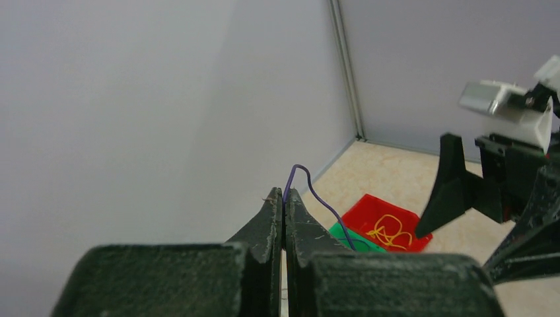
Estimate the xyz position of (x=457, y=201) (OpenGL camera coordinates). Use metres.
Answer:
(0.197, -0.049, -0.322)

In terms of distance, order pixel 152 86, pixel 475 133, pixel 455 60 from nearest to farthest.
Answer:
pixel 152 86, pixel 455 60, pixel 475 133

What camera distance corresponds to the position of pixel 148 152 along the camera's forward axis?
612 mm

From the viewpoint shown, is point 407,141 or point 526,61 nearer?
point 526,61

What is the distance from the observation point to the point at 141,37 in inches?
22.03

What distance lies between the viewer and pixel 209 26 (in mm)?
646

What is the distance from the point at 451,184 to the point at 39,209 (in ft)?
2.141

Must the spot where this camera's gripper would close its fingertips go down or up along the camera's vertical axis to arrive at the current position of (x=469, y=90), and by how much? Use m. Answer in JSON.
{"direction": "up", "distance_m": 0.081}

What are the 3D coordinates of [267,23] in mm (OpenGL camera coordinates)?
(-45, 358, -753)

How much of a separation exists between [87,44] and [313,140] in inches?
26.12

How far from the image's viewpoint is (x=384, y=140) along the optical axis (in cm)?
109.5

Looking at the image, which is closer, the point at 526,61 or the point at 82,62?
the point at 82,62

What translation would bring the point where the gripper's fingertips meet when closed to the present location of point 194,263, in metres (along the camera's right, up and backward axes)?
(-0.013, 0.004, 0.108)

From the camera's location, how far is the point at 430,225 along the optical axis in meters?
0.324

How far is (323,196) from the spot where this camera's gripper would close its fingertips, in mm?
780

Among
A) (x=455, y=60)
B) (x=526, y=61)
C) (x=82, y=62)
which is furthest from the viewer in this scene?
(x=455, y=60)

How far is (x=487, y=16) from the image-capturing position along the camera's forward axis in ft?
2.177

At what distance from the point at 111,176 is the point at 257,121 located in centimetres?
37.8

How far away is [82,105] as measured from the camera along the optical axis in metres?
0.516

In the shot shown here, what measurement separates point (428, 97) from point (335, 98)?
29.6cm

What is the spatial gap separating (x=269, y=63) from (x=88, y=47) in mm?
419

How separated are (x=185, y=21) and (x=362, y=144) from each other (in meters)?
0.729

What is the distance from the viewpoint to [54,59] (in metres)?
0.477

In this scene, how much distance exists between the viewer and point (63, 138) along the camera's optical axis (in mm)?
507

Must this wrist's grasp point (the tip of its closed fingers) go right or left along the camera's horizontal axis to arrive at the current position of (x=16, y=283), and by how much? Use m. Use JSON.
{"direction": "left", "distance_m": 0.029}

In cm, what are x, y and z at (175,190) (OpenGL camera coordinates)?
(-25.6, -7.5, -67.0)

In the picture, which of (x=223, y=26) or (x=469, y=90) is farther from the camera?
(x=223, y=26)
